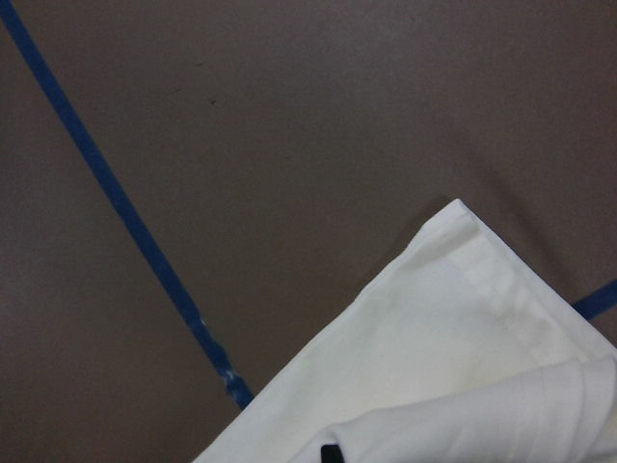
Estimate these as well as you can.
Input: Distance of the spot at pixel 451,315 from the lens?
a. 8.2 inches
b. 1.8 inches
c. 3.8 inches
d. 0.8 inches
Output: a.
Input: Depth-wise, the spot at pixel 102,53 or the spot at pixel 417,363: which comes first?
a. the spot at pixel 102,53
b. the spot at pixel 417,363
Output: b.
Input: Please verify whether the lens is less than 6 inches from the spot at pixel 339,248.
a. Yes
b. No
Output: b.
